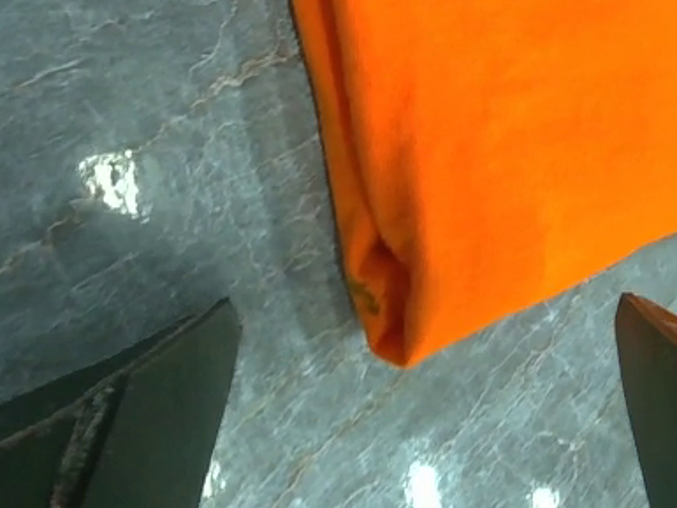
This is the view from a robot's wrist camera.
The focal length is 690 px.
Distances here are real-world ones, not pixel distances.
Q1. What is the Euclidean distance between pixel <146, 378> and pixel <391, 380>? Reply in plain English.
A1. The direct distance between pixel <146, 378> and pixel <391, 380> works out to 3.6 inches.

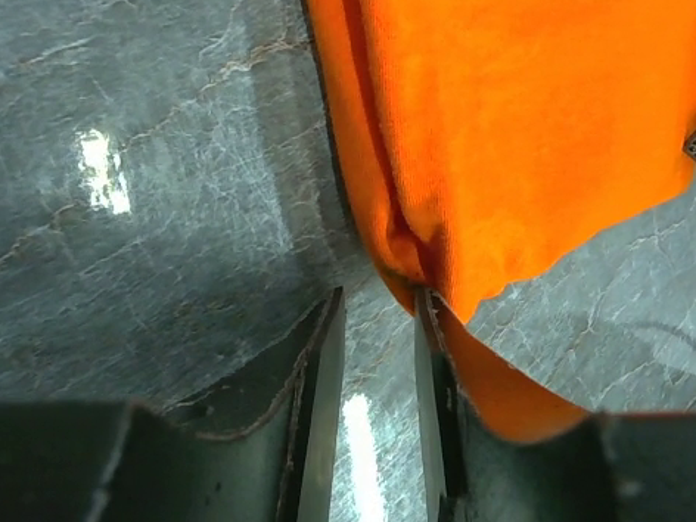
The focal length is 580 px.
Q2. What is the Euclidean distance between pixel <372, 80> and pixel <419, 276>? Reply in plain English.
A2. The direct distance between pixel <372, 80> and pixel <419, 276> works out to 2.0 inches.

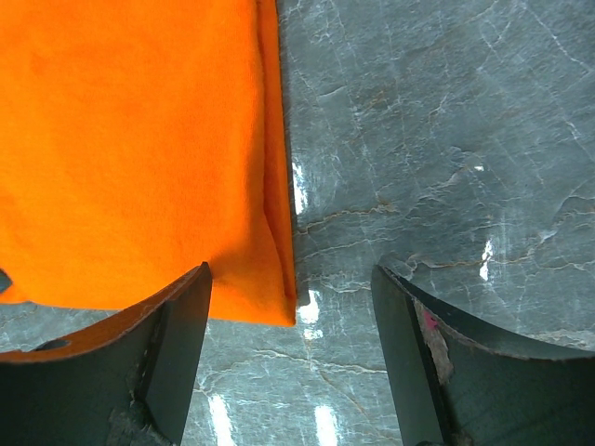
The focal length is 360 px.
Q3. What is the Euclidean distance between pixel <88, 66> and pixel <115, 264>? Reply in plain English.
A3. The direct distance between pixel <88, 66> and pixel <115, 264> works out to 3.5 inches.

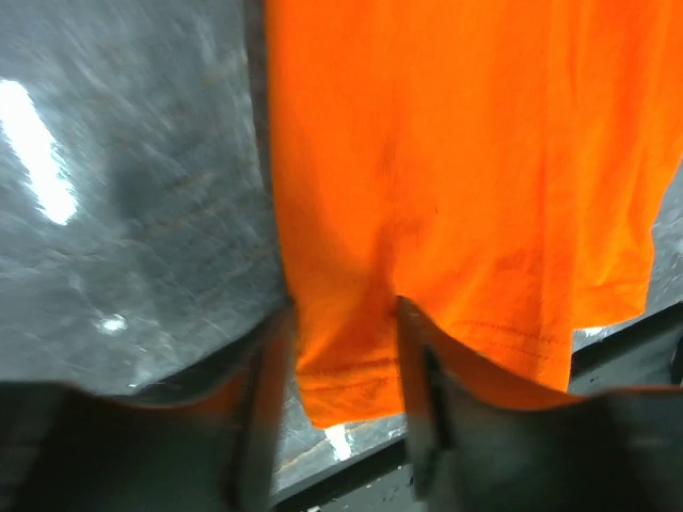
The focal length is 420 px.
Q4. What is the Euclidean distance between pixel <281, 51> and pixel <372, 285>? Reply in plain English.
A4. The direct distance between pixel <281, 51> and pixel <372, 285> works out to 3.1 inches.

